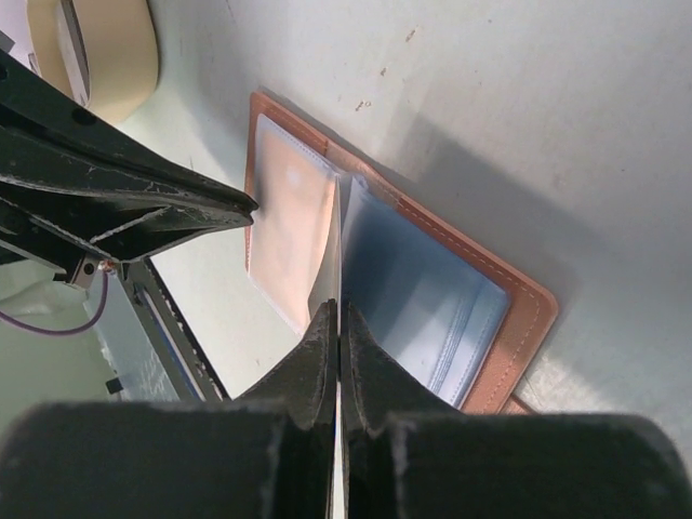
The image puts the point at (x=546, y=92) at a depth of 4.4 inches.
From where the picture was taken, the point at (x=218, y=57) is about 9.1 inches away.
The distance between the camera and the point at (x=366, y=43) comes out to 6.0 inches.
